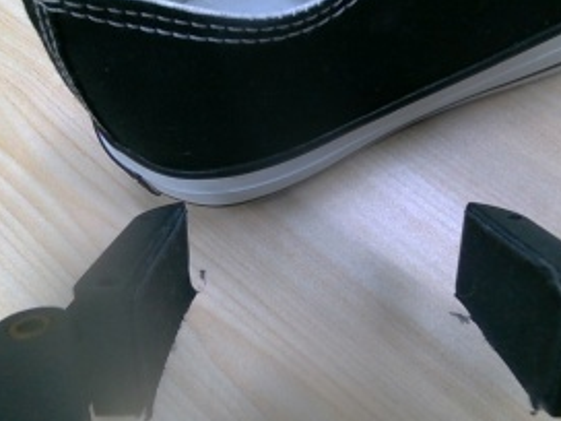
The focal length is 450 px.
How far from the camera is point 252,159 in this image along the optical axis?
11.2 centimetres

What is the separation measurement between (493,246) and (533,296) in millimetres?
13

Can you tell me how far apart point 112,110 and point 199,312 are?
6.8cm

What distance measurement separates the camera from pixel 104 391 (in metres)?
0.07

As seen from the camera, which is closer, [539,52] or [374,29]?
[374,29]

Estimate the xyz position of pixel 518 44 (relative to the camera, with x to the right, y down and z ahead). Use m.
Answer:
(0.062, -0.043, 0.116)

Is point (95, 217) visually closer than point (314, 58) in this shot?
No

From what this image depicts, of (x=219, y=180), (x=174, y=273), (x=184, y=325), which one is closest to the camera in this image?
(x=174, y=273)

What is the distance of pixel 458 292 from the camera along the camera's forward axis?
107mm

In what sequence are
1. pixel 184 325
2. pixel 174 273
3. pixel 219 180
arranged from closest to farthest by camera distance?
pixel 174 273 < pixel 219 180 < pixel 184 325

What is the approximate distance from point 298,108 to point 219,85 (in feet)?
0.07

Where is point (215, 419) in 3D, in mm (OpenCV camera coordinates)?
(-19, 61, 130)

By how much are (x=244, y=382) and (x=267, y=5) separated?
0.380ft

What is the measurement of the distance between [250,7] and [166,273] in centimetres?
9.5

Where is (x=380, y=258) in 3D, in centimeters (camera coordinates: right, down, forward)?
(3.1, 1.5, 13.8)

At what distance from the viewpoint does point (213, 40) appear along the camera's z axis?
8.4cm

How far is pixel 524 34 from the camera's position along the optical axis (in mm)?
114

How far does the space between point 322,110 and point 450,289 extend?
0.227 ft

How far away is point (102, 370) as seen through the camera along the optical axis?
69 mm

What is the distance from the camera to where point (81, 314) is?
66 mm

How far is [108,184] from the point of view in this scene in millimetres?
148

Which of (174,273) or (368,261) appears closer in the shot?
(174,273)

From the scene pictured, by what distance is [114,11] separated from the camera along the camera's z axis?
7.5cm
